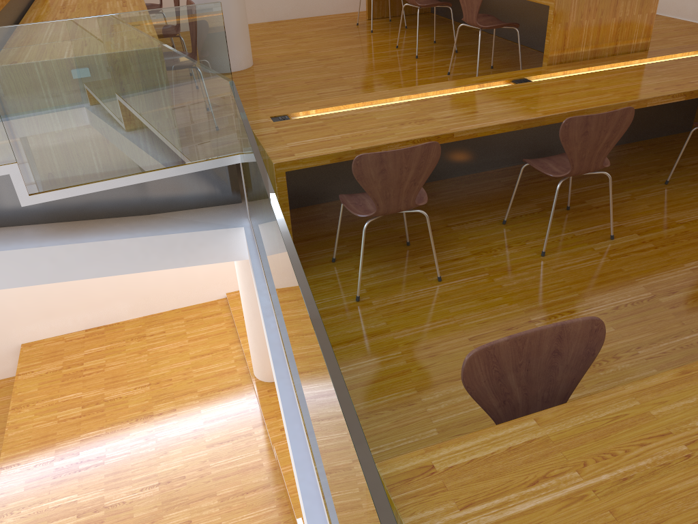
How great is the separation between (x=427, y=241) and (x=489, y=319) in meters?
0.70

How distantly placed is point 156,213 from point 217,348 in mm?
3903

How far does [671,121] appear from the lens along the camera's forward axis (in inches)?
164

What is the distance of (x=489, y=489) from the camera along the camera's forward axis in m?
1.16

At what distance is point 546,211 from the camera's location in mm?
3377

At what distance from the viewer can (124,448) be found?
5955mm

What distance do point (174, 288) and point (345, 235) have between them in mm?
5038

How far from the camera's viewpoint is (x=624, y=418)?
1.30 meters

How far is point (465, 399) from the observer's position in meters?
2.19

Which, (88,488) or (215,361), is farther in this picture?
(215,361)

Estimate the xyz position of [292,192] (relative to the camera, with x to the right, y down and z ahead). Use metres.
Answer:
(-0.33, -0.40, 3.49)

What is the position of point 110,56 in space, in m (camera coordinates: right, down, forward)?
(-1.12, -0.96, 2.83)

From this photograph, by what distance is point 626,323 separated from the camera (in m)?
2.51

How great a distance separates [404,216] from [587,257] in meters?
0.92

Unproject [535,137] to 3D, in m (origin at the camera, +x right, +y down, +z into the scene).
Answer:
(1.19, -0.80, 3.87)

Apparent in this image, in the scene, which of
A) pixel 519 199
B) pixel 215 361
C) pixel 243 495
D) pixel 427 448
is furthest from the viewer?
pixel 215 361

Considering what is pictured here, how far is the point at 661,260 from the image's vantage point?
290 centimetres

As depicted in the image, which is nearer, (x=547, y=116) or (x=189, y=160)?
(x=547, y=116)

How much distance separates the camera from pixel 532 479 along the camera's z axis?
118 centimetres

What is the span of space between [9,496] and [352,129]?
16.3ft

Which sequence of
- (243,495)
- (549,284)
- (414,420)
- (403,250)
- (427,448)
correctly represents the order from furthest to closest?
1. (243,495)
2. (403,250)
3. (549,284)
4. (414,420)
5. (427,448)

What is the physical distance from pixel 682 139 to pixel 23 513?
6.16m

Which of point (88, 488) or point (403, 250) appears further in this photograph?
point (88, 488)
